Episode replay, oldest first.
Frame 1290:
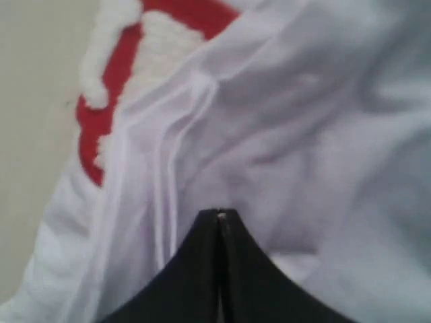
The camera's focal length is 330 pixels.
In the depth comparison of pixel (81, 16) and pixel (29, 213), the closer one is pixel (81, 16).
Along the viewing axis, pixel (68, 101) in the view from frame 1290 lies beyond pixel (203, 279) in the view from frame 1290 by 114 mm.
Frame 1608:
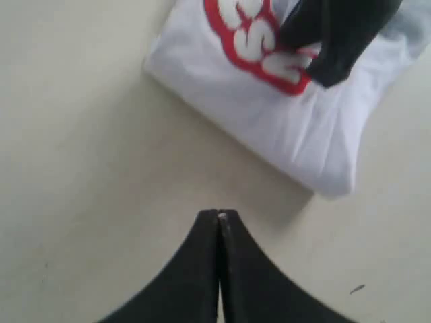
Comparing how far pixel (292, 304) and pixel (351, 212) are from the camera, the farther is pixel (351, 212).
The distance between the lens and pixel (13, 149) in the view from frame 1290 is 213 mm.
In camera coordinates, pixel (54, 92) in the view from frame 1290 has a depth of 193 mm.
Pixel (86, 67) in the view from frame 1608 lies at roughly 321 mm from the camera.
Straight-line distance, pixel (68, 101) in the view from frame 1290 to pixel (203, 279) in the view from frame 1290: 150 mm.
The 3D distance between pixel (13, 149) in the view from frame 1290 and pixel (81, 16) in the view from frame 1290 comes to 98 mm.
